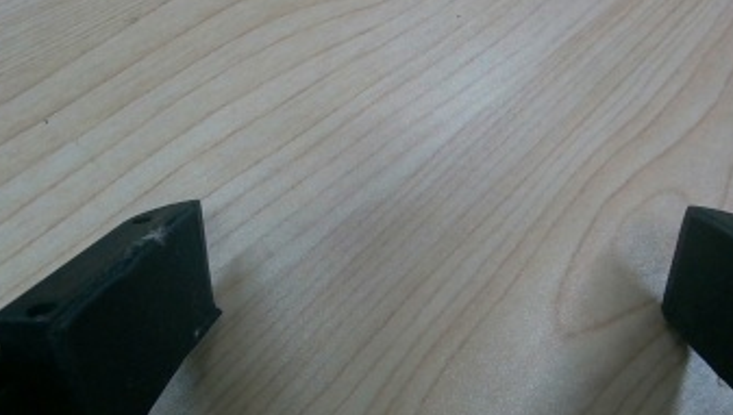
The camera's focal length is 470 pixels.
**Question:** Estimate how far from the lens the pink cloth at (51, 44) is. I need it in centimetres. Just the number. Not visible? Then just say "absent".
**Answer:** absent

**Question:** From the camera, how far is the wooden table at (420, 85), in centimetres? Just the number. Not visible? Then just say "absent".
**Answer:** 11.8

